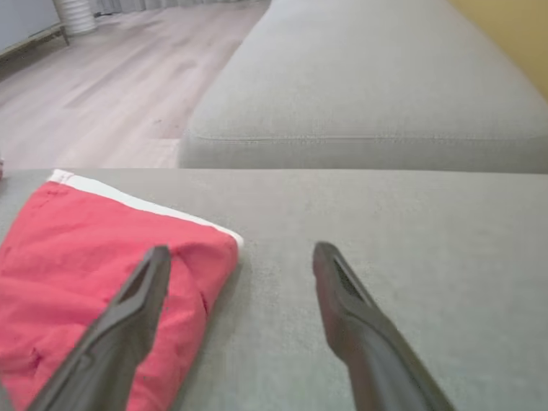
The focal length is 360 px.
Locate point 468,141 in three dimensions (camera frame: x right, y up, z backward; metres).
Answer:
(0.245, 0.080, -0.480)

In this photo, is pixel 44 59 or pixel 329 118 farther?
pixel 44 59

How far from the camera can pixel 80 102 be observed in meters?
1.65

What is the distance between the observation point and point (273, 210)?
12.31 inches

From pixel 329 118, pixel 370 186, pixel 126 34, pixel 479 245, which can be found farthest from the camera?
pixel 126 34

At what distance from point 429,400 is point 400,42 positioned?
744mm

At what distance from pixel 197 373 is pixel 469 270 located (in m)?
0.19

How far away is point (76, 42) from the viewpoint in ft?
8.87

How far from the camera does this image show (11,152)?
1.30 meters

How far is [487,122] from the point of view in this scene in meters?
0.49

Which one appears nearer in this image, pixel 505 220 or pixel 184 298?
pixel 184 298

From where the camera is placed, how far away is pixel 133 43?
2465 mm

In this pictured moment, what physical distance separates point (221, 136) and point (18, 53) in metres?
3.04

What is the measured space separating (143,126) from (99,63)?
110.4 centimetres

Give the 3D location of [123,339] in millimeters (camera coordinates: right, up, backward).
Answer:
(-31, -28, -70)

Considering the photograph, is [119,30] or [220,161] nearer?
[220,161]

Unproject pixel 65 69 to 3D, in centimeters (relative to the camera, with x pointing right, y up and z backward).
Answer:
(-130.7, 85.7, -213.8)

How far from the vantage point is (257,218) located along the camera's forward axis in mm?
304

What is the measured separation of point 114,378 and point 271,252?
206mm

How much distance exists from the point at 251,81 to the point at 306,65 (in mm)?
98

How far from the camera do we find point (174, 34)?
2.54 meters

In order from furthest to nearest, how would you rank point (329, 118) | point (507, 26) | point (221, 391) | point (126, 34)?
point (126, 34) → point (507, 26) → point (329, 118) → point (221, 391)

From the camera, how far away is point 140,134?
4.344 ft
